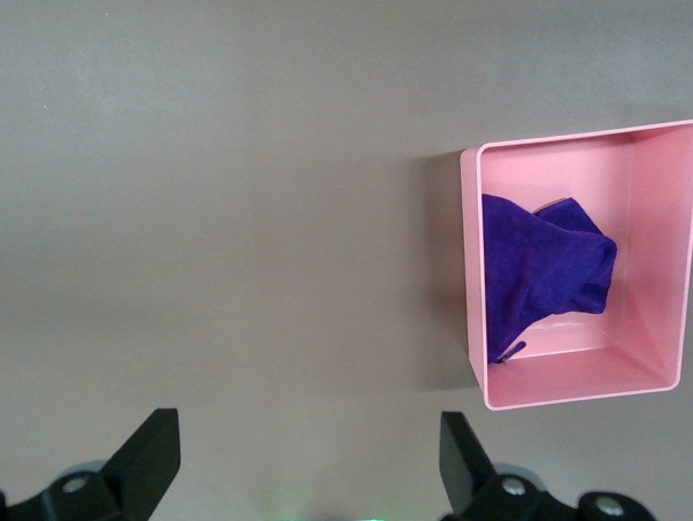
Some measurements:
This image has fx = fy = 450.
Prompt: At which pixel can you see a pink bin, and how far away, in mm?
Response: <470, 270>, 571 mm

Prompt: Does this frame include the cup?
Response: No.

